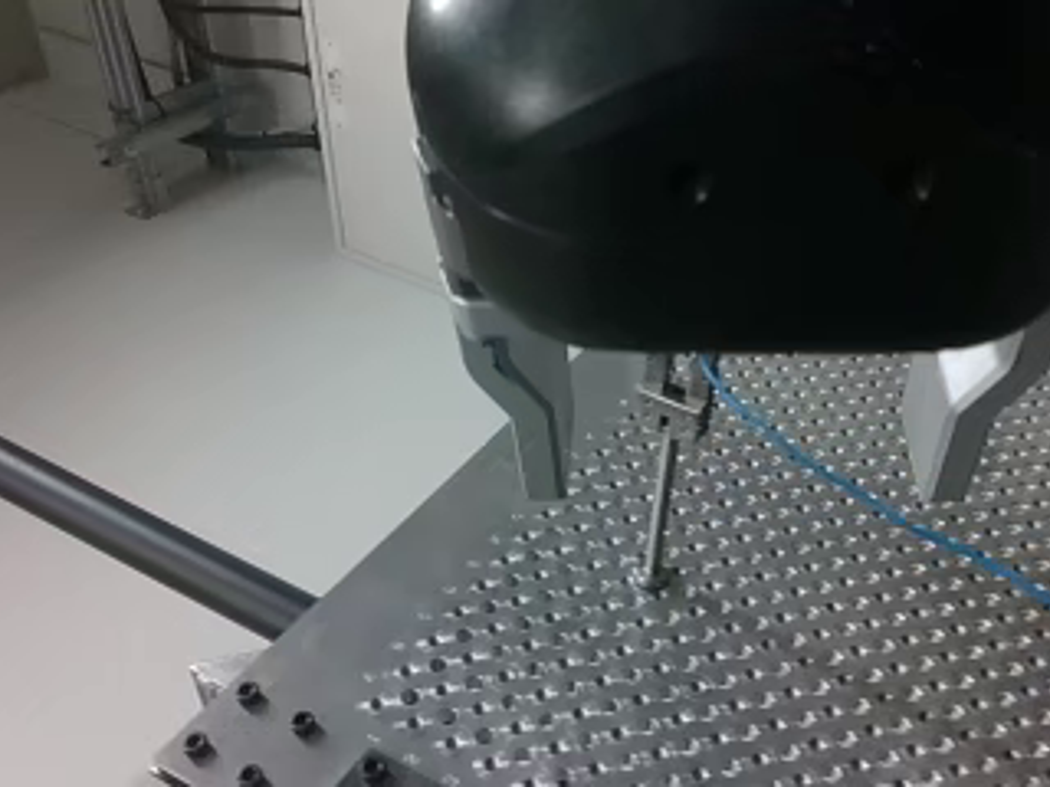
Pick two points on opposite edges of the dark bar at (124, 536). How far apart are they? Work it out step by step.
True span ~ 2.8 cm
Endpoints: (114, 556), (138, 510)
Span in the image = sqrt((138 - 114)**2 + (556 - 510)**2) = 52 px
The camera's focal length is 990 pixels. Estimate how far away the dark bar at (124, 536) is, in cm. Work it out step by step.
Distance = focal length * true span / span in the image = 990 * 2.8 / 52 = 53.3 cm
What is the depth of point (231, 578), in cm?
52.6
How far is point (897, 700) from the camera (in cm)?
47.5
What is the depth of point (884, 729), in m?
0.461
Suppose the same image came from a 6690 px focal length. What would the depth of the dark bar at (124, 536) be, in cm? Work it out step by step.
Distance = focal length * true span / span in the image = 6690 * 2.8 / 52 = 360.2 cm
